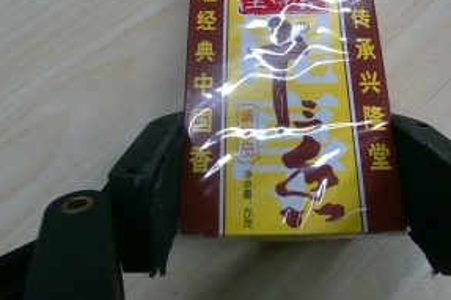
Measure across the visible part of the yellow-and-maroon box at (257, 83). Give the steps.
Real size ≈ 5.1 cm
Edge pixels: (186, 83), (385, 83)
Apparent size = 385 - 186 = 199 px
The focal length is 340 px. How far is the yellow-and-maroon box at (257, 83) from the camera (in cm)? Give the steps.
Depth = focal length · real size / apparent size = 340 · 5.1 / 199 = 8.7 cm
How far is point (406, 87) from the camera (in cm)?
12.5
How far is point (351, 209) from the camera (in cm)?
7.7
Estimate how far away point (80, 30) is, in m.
0.137
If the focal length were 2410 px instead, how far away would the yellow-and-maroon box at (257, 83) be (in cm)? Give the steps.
Depth = focal length · real size / apparent size = 2410 · 5.1 / 199 = 61.8 cm
